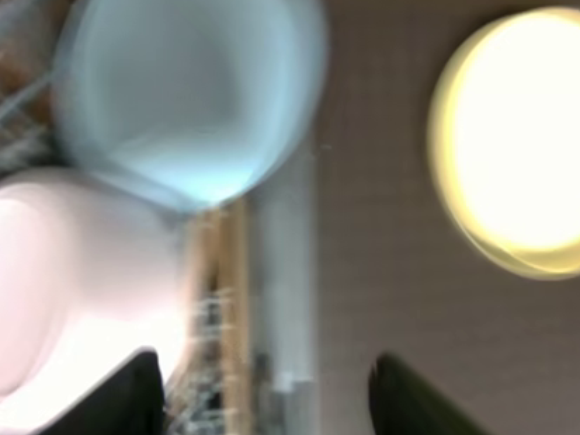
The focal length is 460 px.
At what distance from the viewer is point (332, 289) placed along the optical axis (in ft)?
0.993

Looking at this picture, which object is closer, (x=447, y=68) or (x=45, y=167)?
(x=45, y=167)

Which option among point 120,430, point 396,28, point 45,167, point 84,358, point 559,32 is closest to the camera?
point 120,430

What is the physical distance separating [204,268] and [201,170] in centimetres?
10.2

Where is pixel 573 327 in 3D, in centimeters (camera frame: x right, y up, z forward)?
(21.6, -8.4, 35.8)

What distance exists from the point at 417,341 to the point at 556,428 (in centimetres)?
14.0

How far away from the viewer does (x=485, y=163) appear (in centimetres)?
33.1

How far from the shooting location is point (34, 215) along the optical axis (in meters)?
0.160

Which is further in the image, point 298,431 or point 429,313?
point 429,313

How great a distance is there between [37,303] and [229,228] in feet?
0.404

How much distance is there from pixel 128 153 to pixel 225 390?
0.165 m

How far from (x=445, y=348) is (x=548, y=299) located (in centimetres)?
9.3

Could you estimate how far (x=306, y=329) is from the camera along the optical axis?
0.976ft

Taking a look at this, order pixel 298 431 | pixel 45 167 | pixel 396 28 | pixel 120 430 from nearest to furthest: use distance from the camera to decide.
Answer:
pixel 120 430 → pixel 298 431 → pixel 45 167 → pixel 396 28

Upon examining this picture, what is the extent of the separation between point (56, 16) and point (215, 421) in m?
0.252

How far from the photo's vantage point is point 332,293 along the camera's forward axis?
0.993ft

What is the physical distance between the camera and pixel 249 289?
10.08 inches

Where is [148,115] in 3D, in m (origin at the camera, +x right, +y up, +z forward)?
(-0.054, 0.039, 0.172)

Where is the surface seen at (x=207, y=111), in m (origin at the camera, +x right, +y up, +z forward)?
(-0.031, 0.040, 0.169)

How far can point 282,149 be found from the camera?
189 mm

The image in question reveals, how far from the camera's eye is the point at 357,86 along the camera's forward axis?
30.6 cm

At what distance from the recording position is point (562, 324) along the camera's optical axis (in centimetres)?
35.5

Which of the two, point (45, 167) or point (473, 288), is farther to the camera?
point (473, 288)
